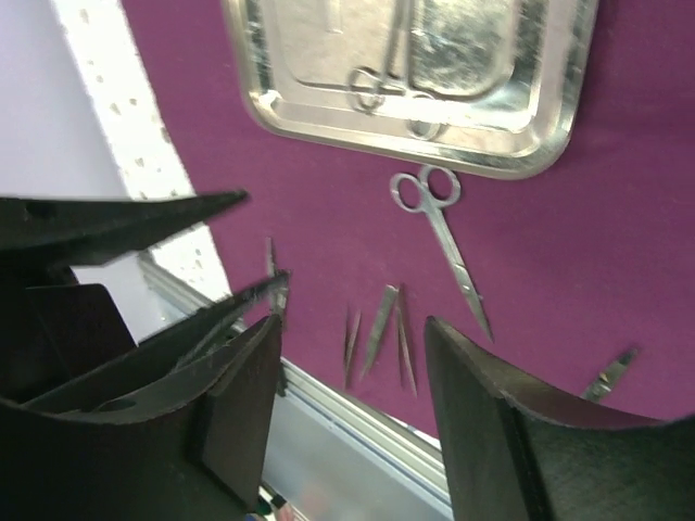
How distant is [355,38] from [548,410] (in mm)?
253

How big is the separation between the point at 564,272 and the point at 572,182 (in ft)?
0.178

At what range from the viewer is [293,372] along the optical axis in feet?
1.856

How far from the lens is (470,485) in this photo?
90 millimetres

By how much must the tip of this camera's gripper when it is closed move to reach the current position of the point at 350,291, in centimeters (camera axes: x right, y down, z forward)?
(-0.4, 0.4, 24.1)

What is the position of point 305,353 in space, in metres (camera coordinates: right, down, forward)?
(-0.061, 0.103, 0.514)

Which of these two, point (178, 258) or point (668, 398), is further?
point (178, 258)

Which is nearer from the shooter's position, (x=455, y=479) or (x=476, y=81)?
(x=455, y=479)

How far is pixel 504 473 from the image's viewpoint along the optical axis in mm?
70

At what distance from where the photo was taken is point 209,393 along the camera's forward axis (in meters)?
0.078

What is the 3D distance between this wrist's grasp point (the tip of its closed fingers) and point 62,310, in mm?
111

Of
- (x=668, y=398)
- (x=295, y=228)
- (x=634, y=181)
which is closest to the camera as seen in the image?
(x=634, y=181)

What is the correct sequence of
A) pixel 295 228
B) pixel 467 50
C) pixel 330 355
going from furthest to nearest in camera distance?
pixel 330 355
pixel 295 228
pixel 467 50

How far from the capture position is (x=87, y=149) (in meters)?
0.646

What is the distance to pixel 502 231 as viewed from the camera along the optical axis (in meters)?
0.257

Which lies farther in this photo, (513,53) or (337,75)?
(337,75)

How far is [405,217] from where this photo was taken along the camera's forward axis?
0.302 meters

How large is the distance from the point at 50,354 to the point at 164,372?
0.038 m

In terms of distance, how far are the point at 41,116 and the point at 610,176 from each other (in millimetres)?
700

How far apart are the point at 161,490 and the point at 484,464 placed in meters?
0.056

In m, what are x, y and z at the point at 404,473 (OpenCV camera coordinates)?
(0.056, 0.242, 0.497)

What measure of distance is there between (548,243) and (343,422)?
0.384 meters

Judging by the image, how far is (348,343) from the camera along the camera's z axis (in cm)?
43.7

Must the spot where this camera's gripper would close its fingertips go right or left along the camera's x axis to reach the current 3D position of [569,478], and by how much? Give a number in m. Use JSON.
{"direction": "right", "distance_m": 0.029}

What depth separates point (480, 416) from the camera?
0.083m

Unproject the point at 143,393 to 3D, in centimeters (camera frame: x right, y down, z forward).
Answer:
(-3.9, 2.3, 7.8)

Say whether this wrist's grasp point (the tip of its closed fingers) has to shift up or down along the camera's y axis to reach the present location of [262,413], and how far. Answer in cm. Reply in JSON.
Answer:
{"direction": "down", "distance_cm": 2.2}
